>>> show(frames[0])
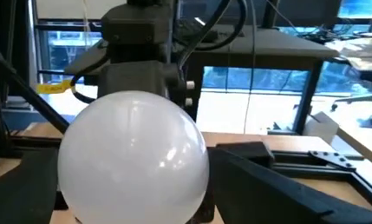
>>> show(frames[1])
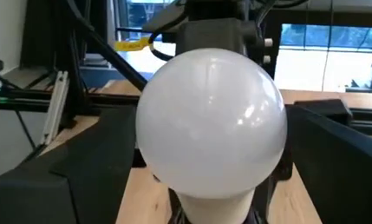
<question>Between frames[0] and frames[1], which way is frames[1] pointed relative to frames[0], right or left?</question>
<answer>Left.</answer>
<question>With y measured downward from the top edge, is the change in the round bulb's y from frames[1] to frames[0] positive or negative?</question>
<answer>Positive.</answer>
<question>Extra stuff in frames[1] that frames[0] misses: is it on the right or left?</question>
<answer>Left.</answer>
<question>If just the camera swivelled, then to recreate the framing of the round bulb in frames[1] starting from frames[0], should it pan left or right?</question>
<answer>Left.</answer>
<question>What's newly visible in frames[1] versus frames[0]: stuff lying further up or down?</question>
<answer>Down.</answer>
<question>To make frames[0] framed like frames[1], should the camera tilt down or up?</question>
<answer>Down.</answer>
